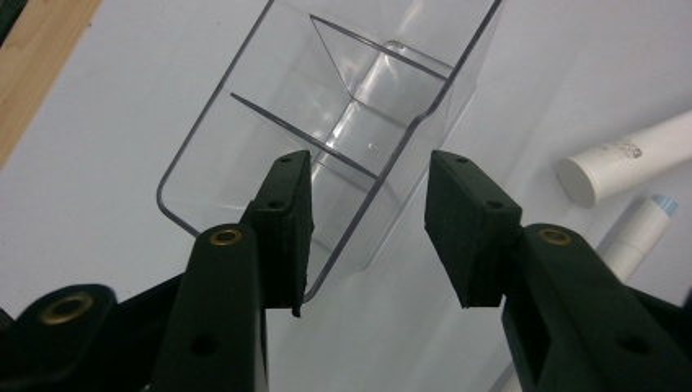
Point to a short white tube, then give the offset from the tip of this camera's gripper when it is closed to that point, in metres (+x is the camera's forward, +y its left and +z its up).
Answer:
(627, 154), offset (0.043, -0.114, 0.020)

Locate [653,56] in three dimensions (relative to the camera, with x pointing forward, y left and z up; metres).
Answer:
(0.178, -0.156, 0.071)

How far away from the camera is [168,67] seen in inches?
9.49

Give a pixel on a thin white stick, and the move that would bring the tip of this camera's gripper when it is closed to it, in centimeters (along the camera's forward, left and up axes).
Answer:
(637, 234), offset (5.4, -12.7, -1.6)

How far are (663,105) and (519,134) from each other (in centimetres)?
6.8

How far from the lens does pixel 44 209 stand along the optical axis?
0.820ft

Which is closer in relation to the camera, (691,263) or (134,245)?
(691,263)

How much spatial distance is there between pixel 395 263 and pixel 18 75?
345 millimetres

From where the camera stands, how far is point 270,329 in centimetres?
20.5

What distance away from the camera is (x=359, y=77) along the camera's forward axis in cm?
21.1

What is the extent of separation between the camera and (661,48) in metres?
0.18

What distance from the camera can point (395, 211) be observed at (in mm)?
192

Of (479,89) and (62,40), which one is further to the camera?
(62,40)

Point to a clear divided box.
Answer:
[327, 123]

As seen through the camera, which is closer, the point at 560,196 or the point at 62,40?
the point at 560,196

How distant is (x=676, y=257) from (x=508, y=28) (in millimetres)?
142

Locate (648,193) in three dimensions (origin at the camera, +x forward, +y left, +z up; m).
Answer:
(0.172, -0.148, 0.001)

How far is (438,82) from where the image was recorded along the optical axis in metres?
0.20

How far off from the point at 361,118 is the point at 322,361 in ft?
0.46

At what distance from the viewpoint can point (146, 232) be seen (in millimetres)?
230
